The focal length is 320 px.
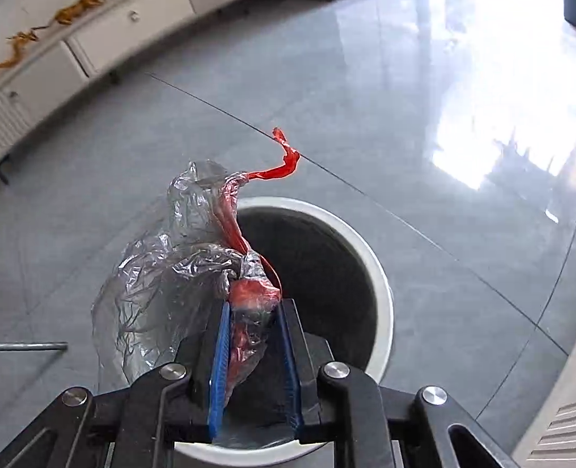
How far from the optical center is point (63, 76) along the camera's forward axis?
3.367 ft

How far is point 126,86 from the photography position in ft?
4.025

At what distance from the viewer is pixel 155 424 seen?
0.057 meters

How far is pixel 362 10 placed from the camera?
4.131 feet

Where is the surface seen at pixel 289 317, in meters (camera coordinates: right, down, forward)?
(0.001, 0.029, 0.111)

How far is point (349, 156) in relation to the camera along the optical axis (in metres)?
0.722

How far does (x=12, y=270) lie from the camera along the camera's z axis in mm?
729

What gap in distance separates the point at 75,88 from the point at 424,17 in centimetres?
162.1

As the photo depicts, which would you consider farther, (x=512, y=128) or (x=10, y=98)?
(x=10, y=98)

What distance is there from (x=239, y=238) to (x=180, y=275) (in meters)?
0.033

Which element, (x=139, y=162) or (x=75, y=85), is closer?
(x=139, y=162)

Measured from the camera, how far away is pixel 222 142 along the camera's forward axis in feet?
2.730

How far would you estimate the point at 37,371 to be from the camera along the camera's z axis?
1.743ft

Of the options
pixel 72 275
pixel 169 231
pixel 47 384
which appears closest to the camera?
pixel 169 231

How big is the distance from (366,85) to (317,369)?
95.5 centimetres

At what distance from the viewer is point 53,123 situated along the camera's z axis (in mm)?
1214

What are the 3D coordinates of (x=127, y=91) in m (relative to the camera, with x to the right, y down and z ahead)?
(-0.688, -0.625, 1.191)

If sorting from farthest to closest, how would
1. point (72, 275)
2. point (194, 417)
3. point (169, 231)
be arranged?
point (72, 275), point (169, 231), point (194, 417)

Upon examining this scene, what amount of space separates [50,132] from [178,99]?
749 millimetres

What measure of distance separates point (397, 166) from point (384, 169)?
3.4 cm

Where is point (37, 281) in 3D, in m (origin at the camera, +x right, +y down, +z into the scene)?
(-0.672, 0.136, 0.681)

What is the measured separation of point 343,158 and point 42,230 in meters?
0.900

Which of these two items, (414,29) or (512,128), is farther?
(414,29)
